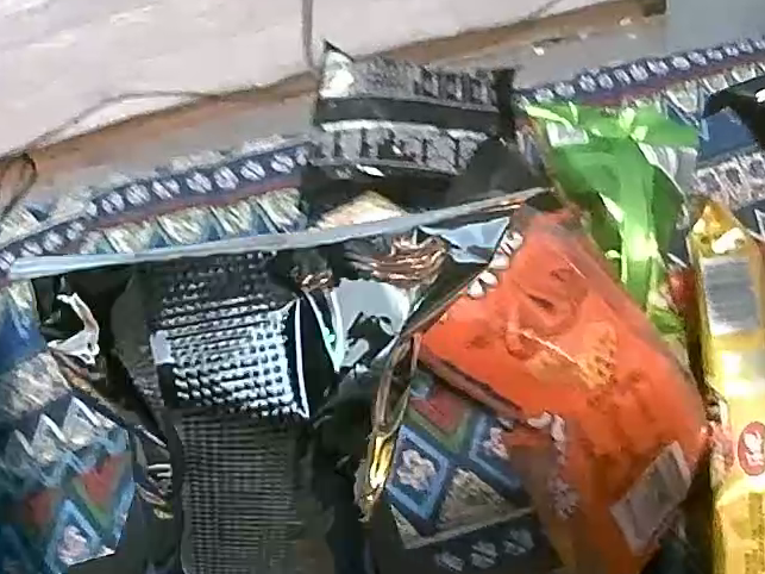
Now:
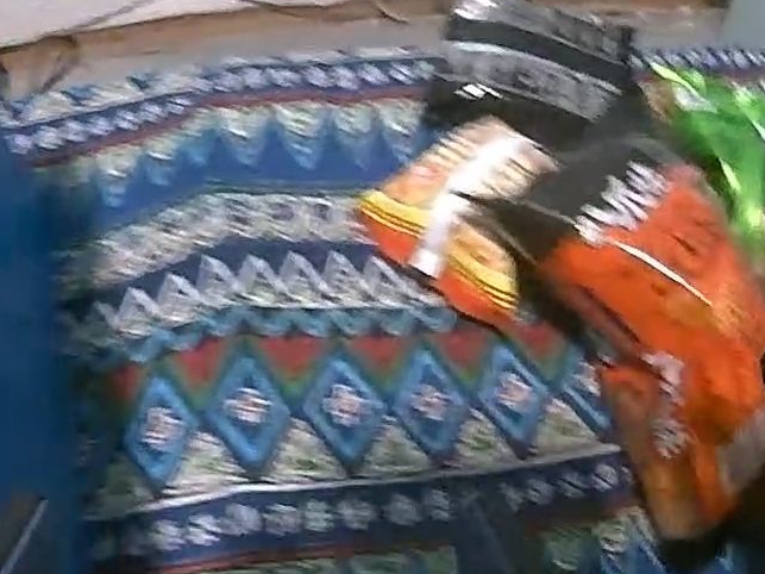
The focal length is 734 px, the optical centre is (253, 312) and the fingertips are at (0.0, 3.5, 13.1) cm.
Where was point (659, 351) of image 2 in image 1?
[539, 413]
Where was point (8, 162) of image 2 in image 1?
out of view
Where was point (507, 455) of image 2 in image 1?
[411, 534]
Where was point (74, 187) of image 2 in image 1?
out of view
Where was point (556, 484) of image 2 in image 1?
[465, 556]
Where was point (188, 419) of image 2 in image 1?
[94, 536]
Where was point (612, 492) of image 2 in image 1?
[528, 556]
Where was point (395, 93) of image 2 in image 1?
[276, 185]
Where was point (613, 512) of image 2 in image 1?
out of view
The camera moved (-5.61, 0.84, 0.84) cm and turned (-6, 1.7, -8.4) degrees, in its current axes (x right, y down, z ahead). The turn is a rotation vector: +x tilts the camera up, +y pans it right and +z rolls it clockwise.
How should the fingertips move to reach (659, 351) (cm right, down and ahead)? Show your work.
Match in image 1: (539, 413)
Lens distortion: too large to triangulate
Depth ≈ 21.8 cm
Right of the camera ≈ 13.6 cm
Down from the camera ≈ 1.3 cm
Offset = (right, down, depth) - fingertips = (13.6, 1.3, 21.8) - (0.0, 3.5, 13.1) = (13.6, -2.2, 8.7) cm
Would closing now pinch that exact spot? no
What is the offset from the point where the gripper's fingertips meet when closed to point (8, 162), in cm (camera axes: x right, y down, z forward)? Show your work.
Match in image 1: out of view, so can't triangulate
Depth ≈ 28.4 cm
Right of the camera ≈ -10.0 cm
Down from the camera ≈ -6.1 cm
Offset = (right, down, depth) - fingertips = (-10.0, -6.1, 28.4) - (0.0, 3.5, 13.1) = (-10.0, -9.6, 15.3) cm
Would closing now pinch that exact spot? no
